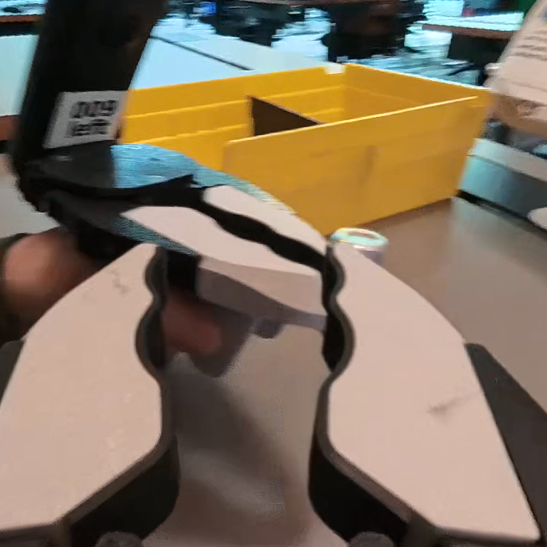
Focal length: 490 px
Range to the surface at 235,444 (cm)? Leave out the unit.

24.2

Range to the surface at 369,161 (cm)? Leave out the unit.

41.0

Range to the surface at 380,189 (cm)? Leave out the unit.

44.1

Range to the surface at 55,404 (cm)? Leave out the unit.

7.7

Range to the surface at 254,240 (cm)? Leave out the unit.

20.5

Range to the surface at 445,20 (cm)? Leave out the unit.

214.4

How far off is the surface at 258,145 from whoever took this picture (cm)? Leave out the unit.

33.9

